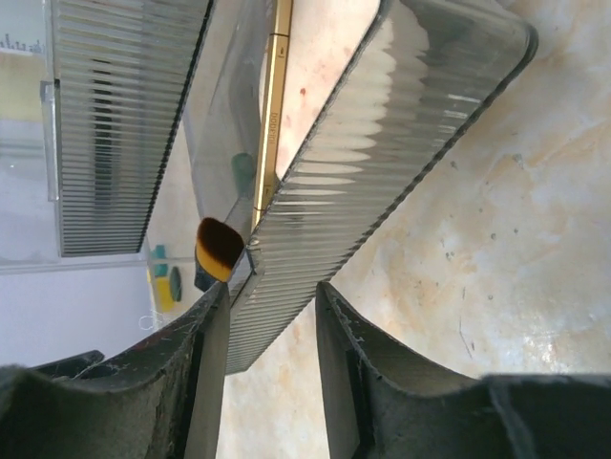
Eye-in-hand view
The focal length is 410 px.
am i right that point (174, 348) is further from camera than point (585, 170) no
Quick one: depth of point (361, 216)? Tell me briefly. Looking through the camera, point (361, 216) is about 140 mm away.
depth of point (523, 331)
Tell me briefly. The camera is separated from point (523, 331) by 165 mm.
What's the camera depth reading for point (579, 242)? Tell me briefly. The distance from the camera to point (579, 242) is 147 mm.
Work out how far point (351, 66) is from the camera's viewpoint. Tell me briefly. Seen from the camera, point (351, 66) lies at a depth of 86 mm.
